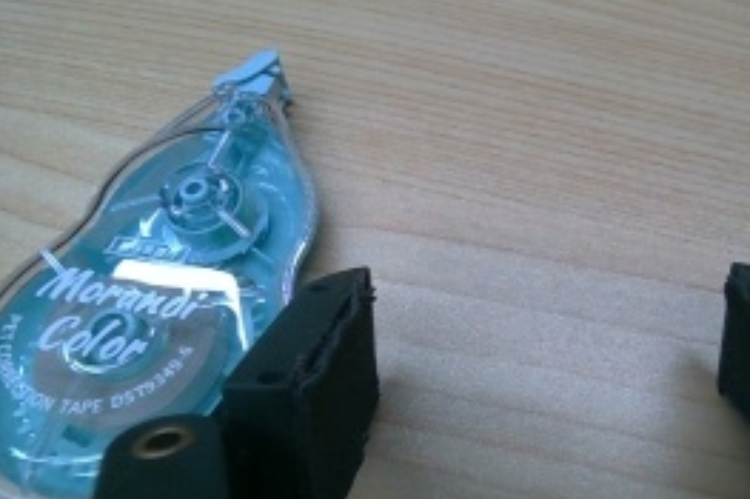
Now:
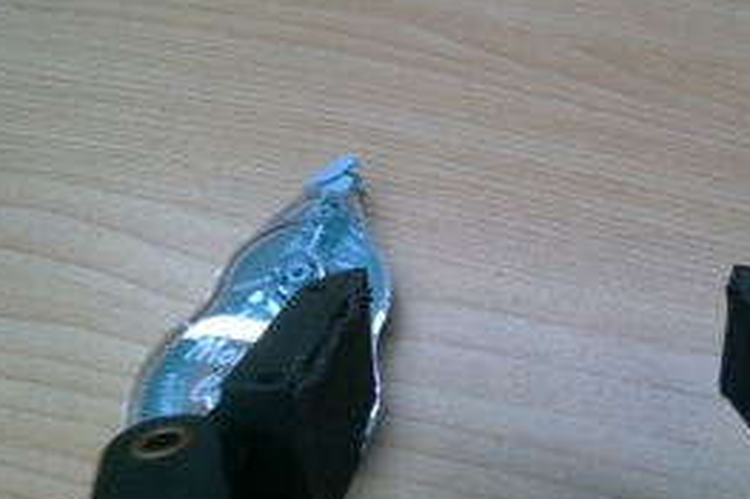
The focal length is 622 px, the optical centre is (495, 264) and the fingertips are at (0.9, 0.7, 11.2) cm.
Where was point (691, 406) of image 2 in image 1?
[689, 354]
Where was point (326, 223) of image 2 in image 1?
[235, 130]
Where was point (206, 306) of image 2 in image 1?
[74, 231]
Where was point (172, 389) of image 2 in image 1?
[15, 334]
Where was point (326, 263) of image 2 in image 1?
[234, 181]
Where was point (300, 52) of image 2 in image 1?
out of view
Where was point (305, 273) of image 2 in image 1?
[203, 190]
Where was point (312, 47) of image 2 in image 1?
out of view
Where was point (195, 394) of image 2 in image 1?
[44, 341]
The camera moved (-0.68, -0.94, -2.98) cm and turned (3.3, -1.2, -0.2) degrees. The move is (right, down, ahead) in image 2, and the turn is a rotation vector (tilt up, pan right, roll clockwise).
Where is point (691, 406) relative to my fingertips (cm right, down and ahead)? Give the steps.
In image 1: (689, 354)
Lens distortion: small
With the camera's turn undone = (689, 354) rotated by (-3.3, 1.2, 0.2) degrees = (705, 392)
Shift in x = 705 - 691 = 14 px
Pixels from centre = 705 - 495 = 210 px
Depth = (focal length · move right - pixels from centre · move ahead) / shift = (622 · (-0.68) - 210 · (-2.98)) / 14 = (-422.96 - (-625.8)) / 14 = 202.84 / 14 = 14.5 cm
Right of the camera = (x - centre x) · depth / focal length = (691 - 495) · 14.5 / 622 = 4.6 cm
Down from the camera = (y - centre y) · depth / focal length = (406 - 264) · 14.5 / 622 = 3.3 cm
From the fingertips = (right, down, depth) - fingertips = (4.6, 3.3, 14.5) - (0.9, 0.7, 11.2) = (3.7, 2.6, 3.3) cm
Would the fingertips close on that exact spot? no
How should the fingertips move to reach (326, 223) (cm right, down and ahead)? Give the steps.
In image 1: (235, 130)
Lens distortion: small
With the camera's turn undone = (235, 130) rotated by (-3.3, 1.2, 0.2) degrees = (253, 167)
Shift in x = 253 - 326 = -73 px
Pixels from centre = 253 - 495 = -242 px
Depth = (focal length · move right - pixels from centre · move ahead) / shift = (622 · (-0.68) - (-242) · (-2.98)) / (-73) = (-422.96 - 721.16) / (-73) = -1144.12 / (-73) = 15.7 cm
Right of the camera = (x - centre x) · depth / focal length = (326 - 495) · 15.7 / 622 = -4.3 cm
Down from the camera = (y - centre y) · depth / focal length = (223 - 264) · 15.7 / 622 = -1.0 cm
From the fingertips = (right, down, depth) - fingertips = (-4.3, -1.0, 15.7) - (0.9, 0.7, 11.2) = (-5.2, -1.7, 4.5) cm
Would the fingertips close on that exact spot? no
